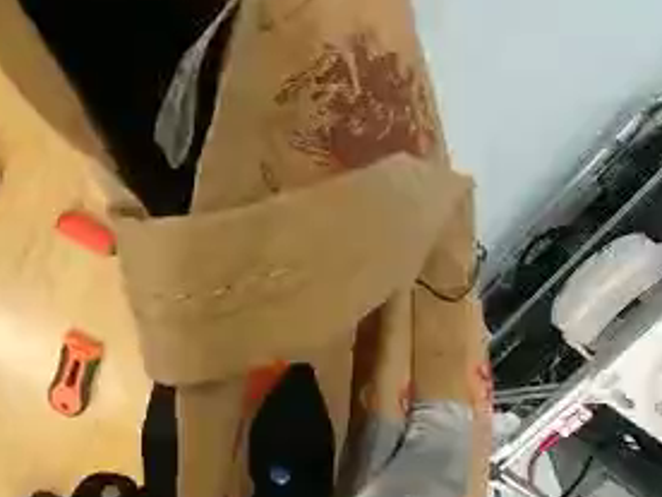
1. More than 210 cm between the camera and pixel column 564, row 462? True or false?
false
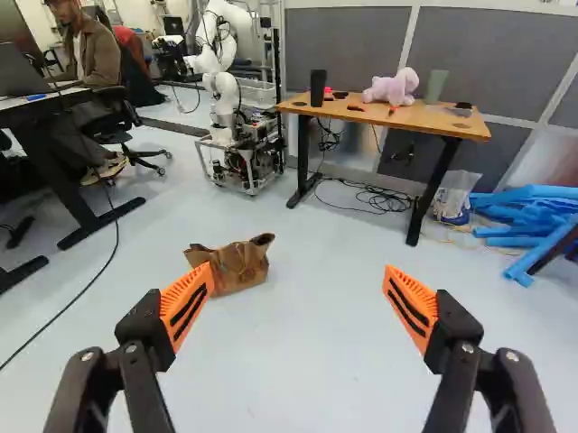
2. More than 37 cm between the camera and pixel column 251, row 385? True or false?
true
